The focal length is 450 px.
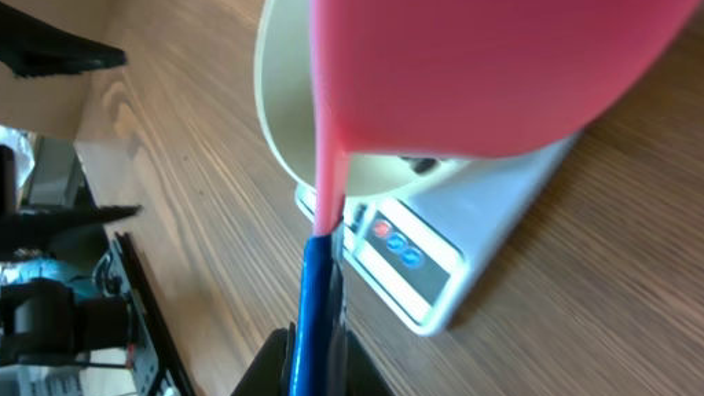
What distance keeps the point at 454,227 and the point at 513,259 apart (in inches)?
1.41

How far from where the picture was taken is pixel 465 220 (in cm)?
24.4

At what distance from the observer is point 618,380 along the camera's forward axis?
0.21 m

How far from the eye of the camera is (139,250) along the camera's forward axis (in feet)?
1.95

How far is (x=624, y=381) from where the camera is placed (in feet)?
0.69

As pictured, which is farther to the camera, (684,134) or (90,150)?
(90,150)

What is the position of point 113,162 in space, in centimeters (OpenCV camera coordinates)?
(-39.5, -5.8, 70.5)

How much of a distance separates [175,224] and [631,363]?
1.536ft

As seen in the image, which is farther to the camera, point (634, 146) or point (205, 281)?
point (205, 281)

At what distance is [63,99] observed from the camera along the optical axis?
2.739ft

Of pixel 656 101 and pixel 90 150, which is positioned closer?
pixel 656 101

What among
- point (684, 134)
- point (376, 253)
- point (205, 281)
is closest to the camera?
point (684, 134)

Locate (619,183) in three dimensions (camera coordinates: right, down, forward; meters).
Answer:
(0.124, -0.007, 0.218)

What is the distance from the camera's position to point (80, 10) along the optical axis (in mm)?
757

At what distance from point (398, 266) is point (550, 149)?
0.356 ft

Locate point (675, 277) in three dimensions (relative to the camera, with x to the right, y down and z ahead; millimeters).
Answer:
(138, 34, 201)

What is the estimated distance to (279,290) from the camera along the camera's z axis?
0.38m

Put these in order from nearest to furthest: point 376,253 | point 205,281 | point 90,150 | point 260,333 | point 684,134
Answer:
point 684,134 → point 376,253 → point 260,333 → point 205,281 → point 90,150

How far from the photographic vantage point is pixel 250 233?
0.42 metres

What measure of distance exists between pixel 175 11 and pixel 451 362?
56.3 cm

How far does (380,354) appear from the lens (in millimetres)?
303

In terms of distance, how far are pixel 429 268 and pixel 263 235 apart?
191 mm

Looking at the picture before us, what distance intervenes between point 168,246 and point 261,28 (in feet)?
1.21
